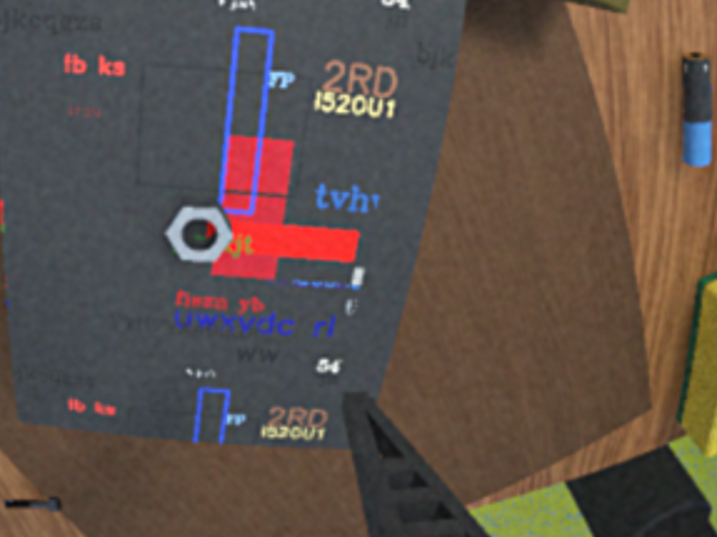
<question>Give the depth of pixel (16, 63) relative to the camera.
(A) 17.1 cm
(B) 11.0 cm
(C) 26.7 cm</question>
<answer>A</answer>
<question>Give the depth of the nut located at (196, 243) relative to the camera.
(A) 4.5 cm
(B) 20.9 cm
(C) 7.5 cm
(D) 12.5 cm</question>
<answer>B</answer>
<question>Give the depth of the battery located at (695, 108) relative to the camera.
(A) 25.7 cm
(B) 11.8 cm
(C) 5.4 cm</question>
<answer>A</answer>
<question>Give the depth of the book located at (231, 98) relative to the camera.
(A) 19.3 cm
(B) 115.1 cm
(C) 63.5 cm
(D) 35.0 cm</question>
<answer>A</answer>
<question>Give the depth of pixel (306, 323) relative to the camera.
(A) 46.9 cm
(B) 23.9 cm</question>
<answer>B</answer>
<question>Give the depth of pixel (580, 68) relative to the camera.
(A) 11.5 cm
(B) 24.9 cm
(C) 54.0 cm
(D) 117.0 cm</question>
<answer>B</answer>
